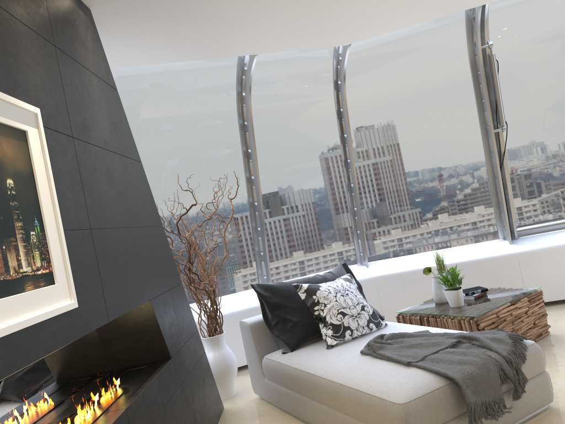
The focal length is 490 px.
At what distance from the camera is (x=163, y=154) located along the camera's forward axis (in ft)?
16.8

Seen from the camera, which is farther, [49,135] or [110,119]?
[110,119]

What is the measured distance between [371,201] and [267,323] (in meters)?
2.50

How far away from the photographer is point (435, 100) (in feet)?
17.9

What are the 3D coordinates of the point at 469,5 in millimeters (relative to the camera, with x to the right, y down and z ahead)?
(1557, -1713, 4067)

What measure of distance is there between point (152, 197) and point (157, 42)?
114 centimetres

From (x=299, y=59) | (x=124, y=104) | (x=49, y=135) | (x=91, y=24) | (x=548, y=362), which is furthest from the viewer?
(x=299, y=59)

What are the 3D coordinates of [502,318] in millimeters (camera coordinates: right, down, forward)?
(1795, 872, 3994)

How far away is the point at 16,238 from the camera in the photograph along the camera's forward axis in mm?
1640

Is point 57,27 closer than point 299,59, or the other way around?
point 57,27

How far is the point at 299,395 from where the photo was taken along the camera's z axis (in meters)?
3.50

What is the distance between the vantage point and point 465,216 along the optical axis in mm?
5800

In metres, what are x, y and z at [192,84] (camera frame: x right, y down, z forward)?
(-0.91, -1.29, 4.96)

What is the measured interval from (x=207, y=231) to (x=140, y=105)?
1515 mm

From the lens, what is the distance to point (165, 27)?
3.31 metres

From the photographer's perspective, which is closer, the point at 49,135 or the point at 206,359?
the point at 49,135

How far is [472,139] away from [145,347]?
4237mm

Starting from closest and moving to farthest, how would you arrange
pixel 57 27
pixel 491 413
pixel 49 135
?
pixel 49 135 → pixel 57 27 → pixel 491 413

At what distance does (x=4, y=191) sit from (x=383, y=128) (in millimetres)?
4638

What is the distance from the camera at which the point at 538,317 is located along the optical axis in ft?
14.0

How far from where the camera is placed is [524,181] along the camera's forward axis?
555cm

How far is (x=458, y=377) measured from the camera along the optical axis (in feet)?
8.62

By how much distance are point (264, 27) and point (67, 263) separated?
2.45 m
